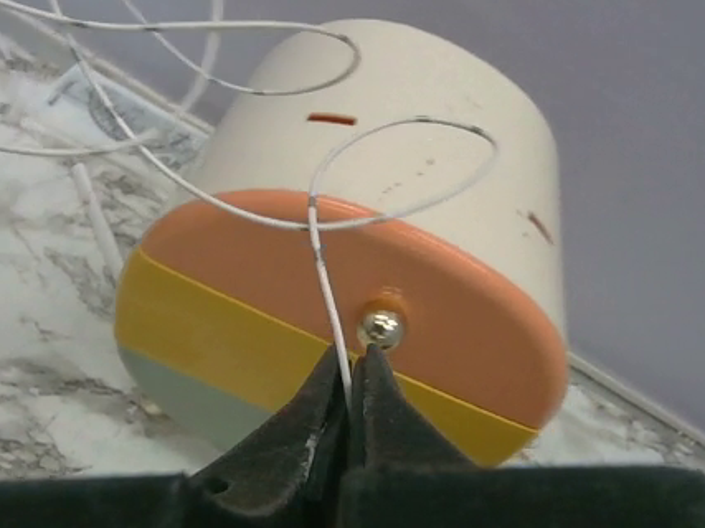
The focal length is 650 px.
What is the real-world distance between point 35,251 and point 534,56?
383 millimetres

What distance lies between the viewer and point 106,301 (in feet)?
1.54

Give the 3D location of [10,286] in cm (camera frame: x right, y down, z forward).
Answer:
(-23.2, 1.5, 44.9)

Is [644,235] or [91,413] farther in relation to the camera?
[644,235]

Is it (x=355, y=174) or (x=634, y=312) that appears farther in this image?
(x=634, y=312)

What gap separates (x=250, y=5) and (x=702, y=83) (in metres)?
0.34

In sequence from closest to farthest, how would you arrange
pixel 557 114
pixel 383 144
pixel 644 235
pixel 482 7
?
pixel 383 144, pixel 482 7, pixel 557 114, pixel 644 235

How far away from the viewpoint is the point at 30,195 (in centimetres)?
49.6

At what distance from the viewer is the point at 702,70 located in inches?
16.63

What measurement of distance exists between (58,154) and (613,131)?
0.43 m

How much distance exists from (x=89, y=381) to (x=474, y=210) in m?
0.29

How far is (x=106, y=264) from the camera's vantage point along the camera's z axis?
19.20 inches

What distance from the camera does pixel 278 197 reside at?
0.852ft

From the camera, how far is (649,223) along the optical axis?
515 mm

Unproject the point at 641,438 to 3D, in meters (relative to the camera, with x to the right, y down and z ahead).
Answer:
(0.279, 0.168, 0.606)

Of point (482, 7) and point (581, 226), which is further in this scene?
point (581, 226)

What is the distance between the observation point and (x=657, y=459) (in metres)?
0.60

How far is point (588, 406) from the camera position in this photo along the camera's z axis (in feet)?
1.97

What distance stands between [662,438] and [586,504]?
67.7cm

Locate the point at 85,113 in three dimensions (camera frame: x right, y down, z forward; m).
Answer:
(-0.227, -0.128, 0.561)

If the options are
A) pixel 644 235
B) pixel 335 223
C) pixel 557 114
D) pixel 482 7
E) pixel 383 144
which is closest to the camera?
pixel 335 223

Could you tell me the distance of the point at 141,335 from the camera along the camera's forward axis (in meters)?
0.34

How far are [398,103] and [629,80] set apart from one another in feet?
0.72
